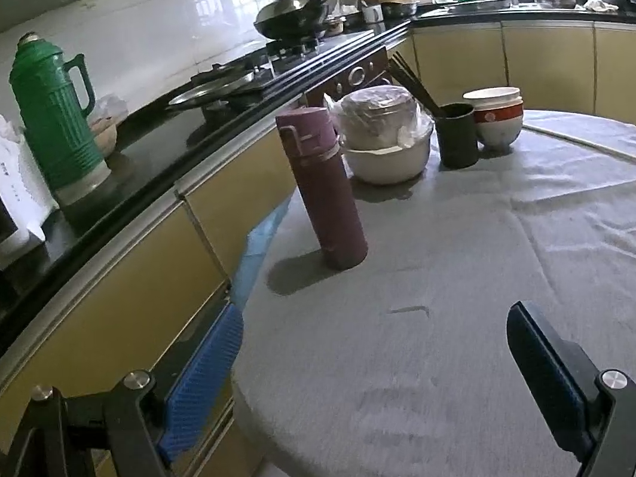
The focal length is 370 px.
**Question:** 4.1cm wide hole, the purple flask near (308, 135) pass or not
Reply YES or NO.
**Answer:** NO

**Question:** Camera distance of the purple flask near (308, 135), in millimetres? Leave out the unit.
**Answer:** 397

